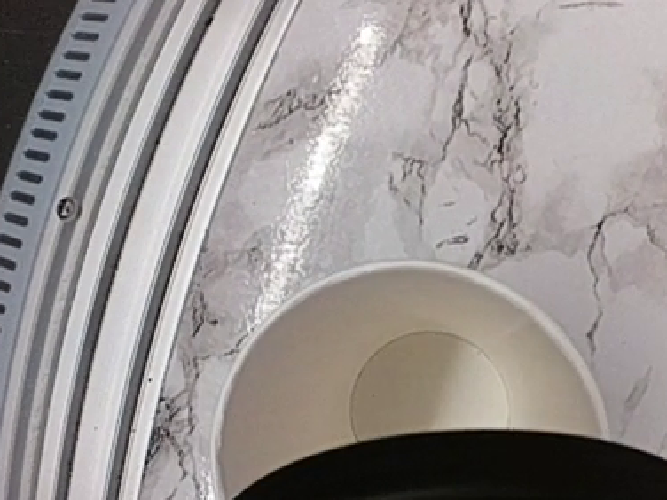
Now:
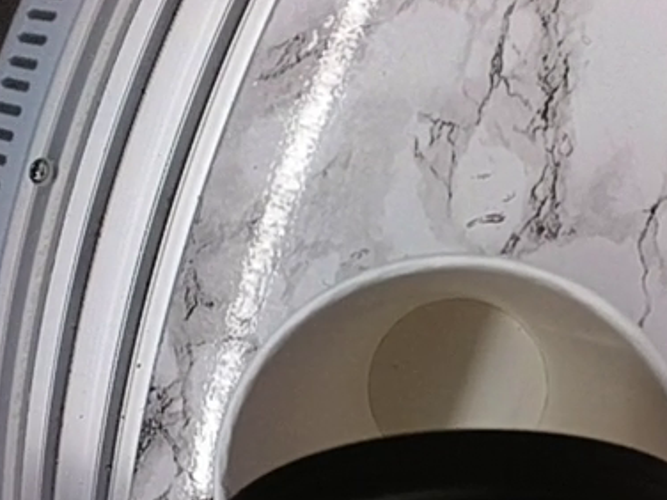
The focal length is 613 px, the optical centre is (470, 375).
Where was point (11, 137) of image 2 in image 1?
[40, 179]
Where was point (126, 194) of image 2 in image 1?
[142, 228]
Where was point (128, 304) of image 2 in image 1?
[142, 323]
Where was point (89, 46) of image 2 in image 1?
[111, 102]
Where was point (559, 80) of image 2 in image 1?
[512, 120]
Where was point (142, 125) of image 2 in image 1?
[157, 168]
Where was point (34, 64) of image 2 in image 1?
[62, 116]
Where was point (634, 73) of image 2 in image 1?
[576, 109]
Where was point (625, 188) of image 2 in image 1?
[573, 208]
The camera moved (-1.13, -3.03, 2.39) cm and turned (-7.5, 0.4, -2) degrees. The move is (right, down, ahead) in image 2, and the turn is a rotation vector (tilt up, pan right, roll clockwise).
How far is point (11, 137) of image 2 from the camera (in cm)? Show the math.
Same point in image 1: (40, 179)
Lens distortion: too large to triangulate
Estimated depth ≈ 19.1 cm
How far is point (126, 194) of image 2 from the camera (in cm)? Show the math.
Same point in image 1: (142, 228)
Lens distortion: too large to triangulate
Estimated depth ≈ 19.9 cm
